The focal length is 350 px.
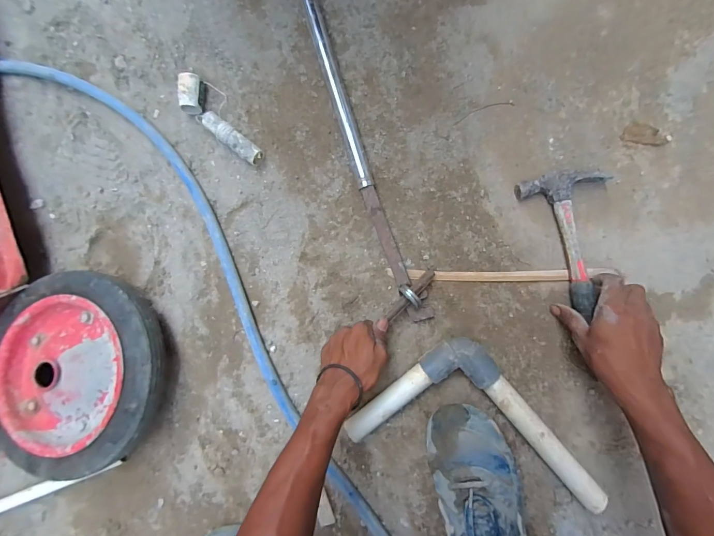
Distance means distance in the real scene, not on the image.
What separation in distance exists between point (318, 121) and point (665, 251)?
510 millimetres

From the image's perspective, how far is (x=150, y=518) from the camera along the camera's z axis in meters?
0.55

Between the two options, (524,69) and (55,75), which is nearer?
(524,69)

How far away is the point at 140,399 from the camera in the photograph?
1.569 feet

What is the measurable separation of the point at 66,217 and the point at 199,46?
358 mm

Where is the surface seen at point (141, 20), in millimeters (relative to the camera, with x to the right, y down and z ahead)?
(-349, -400, 566)

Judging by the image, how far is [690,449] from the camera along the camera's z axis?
1.052 ft

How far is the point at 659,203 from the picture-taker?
18.27 inches

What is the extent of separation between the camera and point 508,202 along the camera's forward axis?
1.610 ft

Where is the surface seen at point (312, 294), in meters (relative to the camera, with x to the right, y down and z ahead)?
(-0.067, 0.040, 0.526)

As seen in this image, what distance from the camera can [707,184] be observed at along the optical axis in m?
0.46

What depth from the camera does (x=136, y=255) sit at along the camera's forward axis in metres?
0.56

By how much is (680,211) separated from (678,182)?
39 millimetres

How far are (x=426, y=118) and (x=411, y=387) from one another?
38.2cm

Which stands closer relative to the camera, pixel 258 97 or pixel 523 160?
pixel 523 160

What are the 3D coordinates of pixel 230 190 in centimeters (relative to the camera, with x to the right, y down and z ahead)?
(-19.7, -12.1, 54.4)

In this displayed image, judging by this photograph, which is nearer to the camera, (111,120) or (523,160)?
(523,160)

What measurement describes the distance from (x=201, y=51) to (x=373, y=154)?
32.3cm

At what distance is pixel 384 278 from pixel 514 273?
0.591 feet

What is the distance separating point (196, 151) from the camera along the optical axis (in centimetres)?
55.3

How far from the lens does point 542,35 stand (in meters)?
0.49
